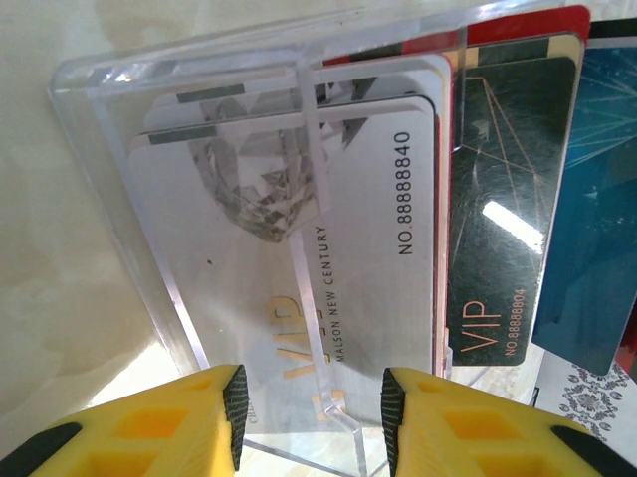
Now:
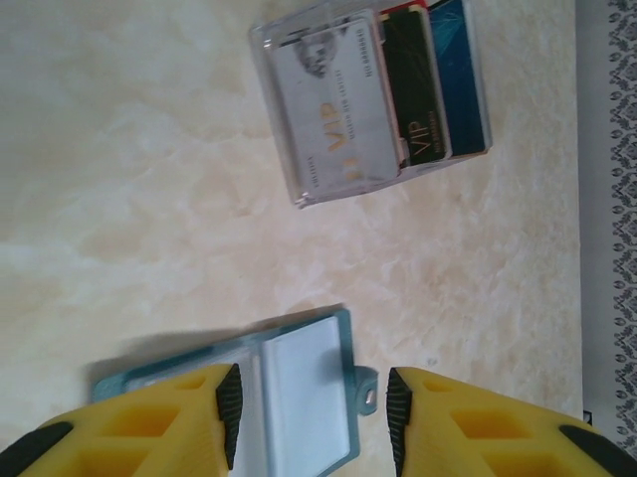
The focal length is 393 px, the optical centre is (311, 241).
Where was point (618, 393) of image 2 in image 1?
[571, 378]
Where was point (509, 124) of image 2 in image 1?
hidden
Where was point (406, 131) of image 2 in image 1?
[455, 317]
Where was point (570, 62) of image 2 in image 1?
out of view
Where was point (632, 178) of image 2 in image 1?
out of view
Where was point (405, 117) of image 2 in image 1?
[460, 293]
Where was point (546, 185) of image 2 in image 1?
hidden
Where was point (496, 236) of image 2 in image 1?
hidden
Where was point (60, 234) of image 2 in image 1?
out of view
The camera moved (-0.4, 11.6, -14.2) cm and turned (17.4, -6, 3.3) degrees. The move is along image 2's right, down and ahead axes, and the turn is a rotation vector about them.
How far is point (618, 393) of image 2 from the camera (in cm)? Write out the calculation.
Match in image 1: (571, 378)
Lens distortion: small
Without the rotation = (571, 378) rotated by (-17.4, 6, -3.3) degrees = (705, 532)
Shift in y = 532 − 393 = 139 px
Pixels from centre = 532 − 241 = 291 px
Depth = (focal length × move down − pixels from centre × move ahead) / shift = (393 × 11.6 − 291 × (-14.2)) / 139 = (4558.8 − (-4132.2)) / 139 = 8691 / 139 = 62.5 cm
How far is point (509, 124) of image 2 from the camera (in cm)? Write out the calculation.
Match in image 1: hidden, so can't triangulate
Estimated depth ≈ 44.9 cm
